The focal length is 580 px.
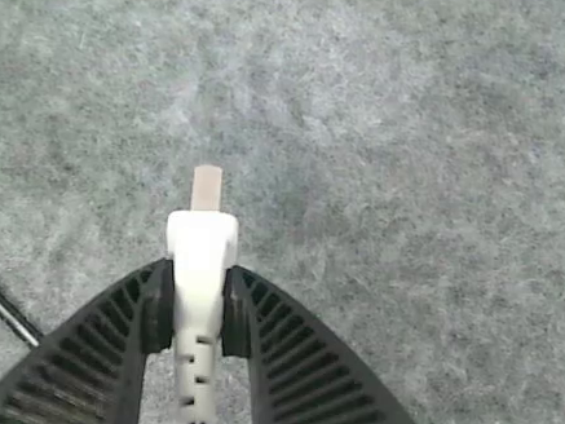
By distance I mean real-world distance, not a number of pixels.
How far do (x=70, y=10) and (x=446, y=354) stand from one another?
169mm

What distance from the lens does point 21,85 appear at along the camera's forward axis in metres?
0.182

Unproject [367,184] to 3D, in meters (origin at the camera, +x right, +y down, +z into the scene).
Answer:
(0.029, -0.010, 0.201)

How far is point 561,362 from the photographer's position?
208 mm

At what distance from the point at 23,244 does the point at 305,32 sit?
117mm

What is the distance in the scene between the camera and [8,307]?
0.174 metres

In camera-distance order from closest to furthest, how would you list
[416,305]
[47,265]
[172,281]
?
1. [172,281]
2. [47,265]
3. [416,305]

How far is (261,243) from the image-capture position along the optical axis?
0.631 ft

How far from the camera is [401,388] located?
0.197 metres

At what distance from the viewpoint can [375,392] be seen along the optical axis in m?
0.093

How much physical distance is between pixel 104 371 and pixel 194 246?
0.038 meters

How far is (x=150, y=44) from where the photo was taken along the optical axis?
19.1 centimetres

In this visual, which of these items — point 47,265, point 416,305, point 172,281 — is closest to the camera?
point 172,281

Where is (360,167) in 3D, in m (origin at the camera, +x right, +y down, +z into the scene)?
(0.026, -0.015, 0.201)

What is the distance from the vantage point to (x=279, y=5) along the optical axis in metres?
0.202

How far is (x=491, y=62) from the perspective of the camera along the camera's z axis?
0.215 m

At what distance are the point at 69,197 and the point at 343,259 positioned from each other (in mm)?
92

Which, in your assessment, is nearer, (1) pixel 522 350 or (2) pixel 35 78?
(2) pixel 35 78

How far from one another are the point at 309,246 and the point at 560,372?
96 mm

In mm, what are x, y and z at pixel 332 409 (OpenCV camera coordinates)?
(8, 30, 91)

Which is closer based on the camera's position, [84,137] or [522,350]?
[84,137]

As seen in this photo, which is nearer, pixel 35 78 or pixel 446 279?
pixel 35 78

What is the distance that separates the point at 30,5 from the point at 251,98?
0.258 feet
